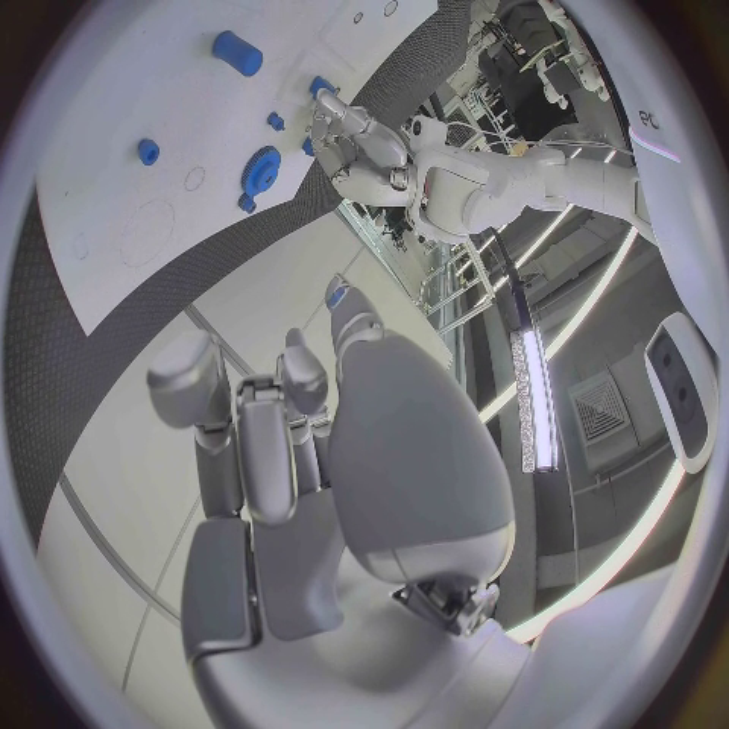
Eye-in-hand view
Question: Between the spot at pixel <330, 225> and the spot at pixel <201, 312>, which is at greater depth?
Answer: I'd go with the spot at pixel <330, 225>.

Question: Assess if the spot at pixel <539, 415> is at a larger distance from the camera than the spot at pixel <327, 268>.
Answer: no

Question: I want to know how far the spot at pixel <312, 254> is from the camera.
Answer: Somewhere near 114.8 centimeters.

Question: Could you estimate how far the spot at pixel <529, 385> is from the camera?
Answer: I'd estimate 51.1 centimeters.

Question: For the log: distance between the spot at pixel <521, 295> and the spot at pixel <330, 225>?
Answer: Looks like 113.9 centimeters.

